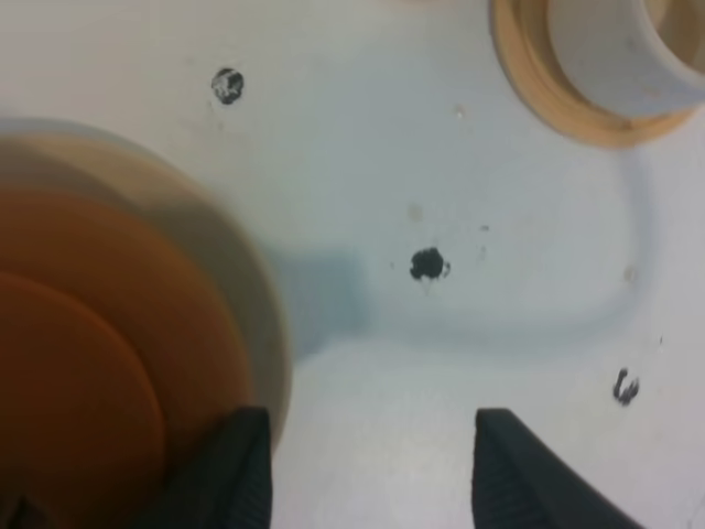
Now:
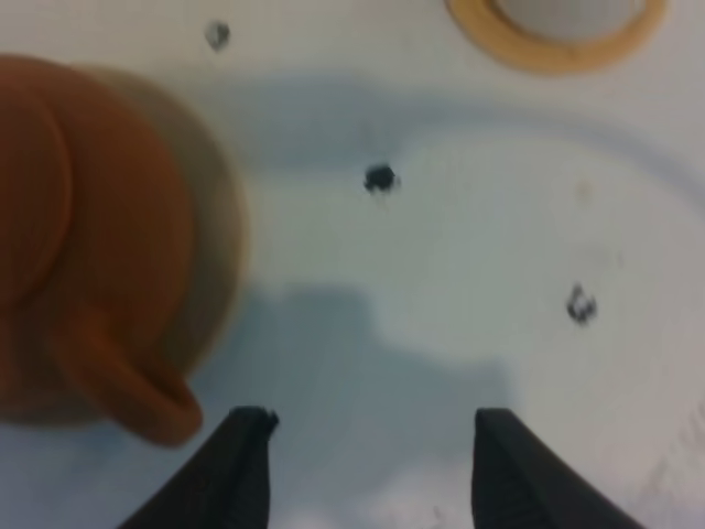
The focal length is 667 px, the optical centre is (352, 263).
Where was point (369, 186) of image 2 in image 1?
[417, 274]
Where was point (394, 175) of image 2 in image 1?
[443, 259]
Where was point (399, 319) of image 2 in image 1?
[453, 418]
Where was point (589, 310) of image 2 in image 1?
[633, 394]
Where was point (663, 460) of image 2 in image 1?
[689, 525]
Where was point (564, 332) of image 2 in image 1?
[610, 416]
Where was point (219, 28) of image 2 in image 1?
[231, 78]
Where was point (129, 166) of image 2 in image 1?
[217, 349]
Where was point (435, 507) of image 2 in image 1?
out of view
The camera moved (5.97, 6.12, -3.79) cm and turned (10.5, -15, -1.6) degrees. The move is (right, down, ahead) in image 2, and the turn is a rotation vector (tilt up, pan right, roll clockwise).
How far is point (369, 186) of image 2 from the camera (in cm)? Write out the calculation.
In image 1: (417, 274)
Lens distortion: small
Corrected for the turn = (417, 274) rotated by (-10.5, 15, 1.6) degrees = (604, 408)
Shift in x = 604 - 369 = 235 px
Pixels from centre = 604 - 352 = 252 px
Depth = (focal length · move right - pixels from centre · move ahead) / shift = (667 · 5.97 - 252 · (-3.79)) / 235 = (3981.99 - (-955.08)) / 235 = 4937.07 / 235 = 21.0 cm
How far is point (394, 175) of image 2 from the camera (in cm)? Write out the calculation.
In image 1: (443, 259)
Lens distortion: small
Corrected for the turn = (443, 259) rotated by (-10.5, 15, 1.6) degrees = (634, 393)
Shift in x = 634 - 394 = 240 px
Pixels from centre = 634 - 352 = 282 px
Depth = (focal length · move right - pixels from centre · move ahead) / shift = (667 · 5.97 - 282 · (-3.79)) / 240 = (3981.99 - (-1068.78)) / 240 = 5050.77 / 240 = 21.0 cm
